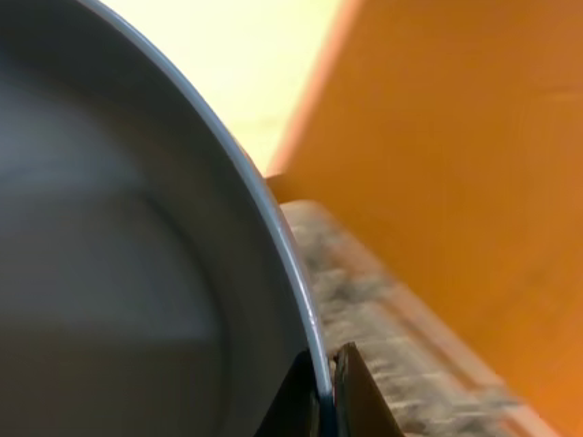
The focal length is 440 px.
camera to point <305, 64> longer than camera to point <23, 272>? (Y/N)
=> Y
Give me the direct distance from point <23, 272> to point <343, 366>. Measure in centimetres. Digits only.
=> 12.3
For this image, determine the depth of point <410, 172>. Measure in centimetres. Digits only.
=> 62.5
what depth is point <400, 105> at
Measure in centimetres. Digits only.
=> 60.5
